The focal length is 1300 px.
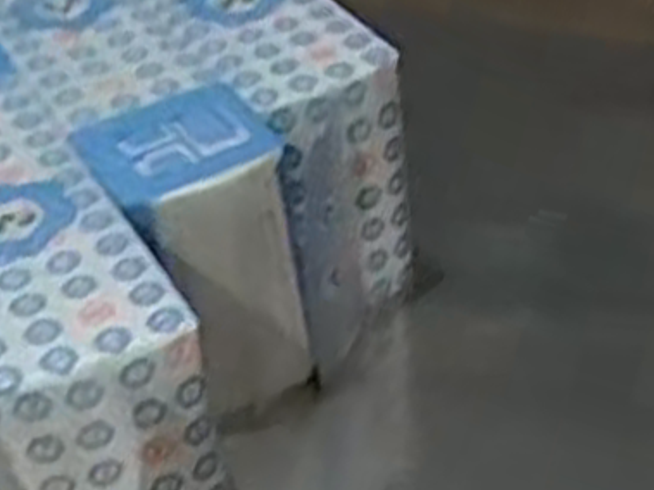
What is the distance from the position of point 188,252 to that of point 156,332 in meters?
0.098

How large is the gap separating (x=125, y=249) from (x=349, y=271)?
0.194 m

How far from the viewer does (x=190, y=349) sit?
21.55 inches

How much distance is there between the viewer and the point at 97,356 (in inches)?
21.10

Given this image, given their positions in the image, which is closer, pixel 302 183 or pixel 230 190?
pixel 230 190

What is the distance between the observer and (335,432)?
0.741 metres

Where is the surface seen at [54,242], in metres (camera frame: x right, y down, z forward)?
(-0.122, -0.001, 0.600)

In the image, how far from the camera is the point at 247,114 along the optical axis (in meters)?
0.676

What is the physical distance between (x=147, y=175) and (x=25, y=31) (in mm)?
169

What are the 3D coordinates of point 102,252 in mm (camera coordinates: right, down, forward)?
(-100, 4, 594)

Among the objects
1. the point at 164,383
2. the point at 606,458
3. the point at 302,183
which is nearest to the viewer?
the point at 164,383

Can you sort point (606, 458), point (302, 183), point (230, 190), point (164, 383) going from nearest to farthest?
1. point (164, 383)
2. point (230, 190)
3. point (302, 183)
4. point (606, 458)

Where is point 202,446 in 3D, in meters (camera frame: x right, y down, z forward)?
(-0.055, 0.089, 0.578)

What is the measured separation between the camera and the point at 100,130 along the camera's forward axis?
0.674 metres

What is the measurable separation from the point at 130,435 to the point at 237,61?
24.6 cm

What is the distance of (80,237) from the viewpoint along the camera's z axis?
604 millimetres

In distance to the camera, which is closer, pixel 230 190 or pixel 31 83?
pixel 230 190

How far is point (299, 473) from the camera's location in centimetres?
71.6

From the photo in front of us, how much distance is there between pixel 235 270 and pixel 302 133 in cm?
8.7

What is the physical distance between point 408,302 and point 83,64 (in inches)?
9.22

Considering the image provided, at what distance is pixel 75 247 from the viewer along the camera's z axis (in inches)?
23.53

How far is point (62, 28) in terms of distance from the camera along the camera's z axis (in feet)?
2.485

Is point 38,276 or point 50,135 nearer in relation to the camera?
point 38,276
